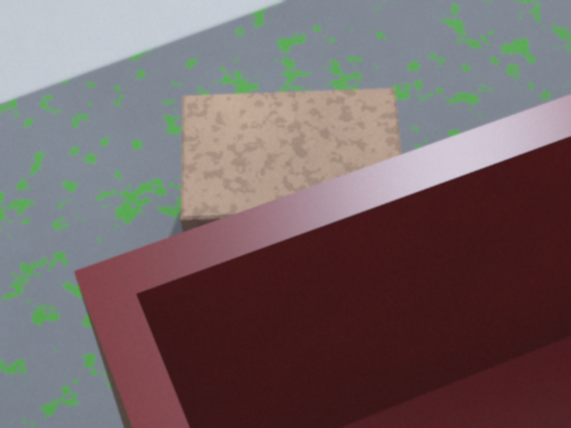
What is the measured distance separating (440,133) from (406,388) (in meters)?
0.104

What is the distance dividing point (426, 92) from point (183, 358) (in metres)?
0.182

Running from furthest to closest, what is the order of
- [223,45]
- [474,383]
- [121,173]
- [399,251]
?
[223,45]
[121,173]
[474,383]
[399,251]

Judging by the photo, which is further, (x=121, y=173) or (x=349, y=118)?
(x=121, y=173)

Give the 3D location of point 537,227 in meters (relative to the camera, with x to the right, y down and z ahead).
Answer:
(0.063, 0.003, 0.313)

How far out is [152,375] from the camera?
251mm

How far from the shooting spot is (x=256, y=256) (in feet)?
0.881

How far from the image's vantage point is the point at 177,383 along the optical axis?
30.3cm

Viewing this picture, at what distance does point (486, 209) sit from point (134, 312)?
0.292 feet

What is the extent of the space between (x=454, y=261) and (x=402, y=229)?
30 millimetres

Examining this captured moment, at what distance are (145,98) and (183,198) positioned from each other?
8.7cm

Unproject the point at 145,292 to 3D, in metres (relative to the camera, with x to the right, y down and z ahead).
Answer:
(-0.029, 0.017, 0.262)

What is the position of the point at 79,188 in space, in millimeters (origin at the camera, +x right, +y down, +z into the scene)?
(-69, -9, 420)

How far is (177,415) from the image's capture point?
0.807 ft

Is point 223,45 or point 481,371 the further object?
point 223,45

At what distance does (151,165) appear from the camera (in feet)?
1.394

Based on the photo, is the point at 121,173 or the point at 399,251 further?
the point at 121,173

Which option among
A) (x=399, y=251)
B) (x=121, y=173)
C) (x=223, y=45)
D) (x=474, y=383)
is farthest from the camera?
(x=223, y=45)

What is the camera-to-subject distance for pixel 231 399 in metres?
0.323

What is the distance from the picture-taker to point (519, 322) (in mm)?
359

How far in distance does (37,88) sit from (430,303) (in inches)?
53.60

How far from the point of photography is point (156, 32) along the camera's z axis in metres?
1.671

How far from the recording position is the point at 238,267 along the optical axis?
26.9cm
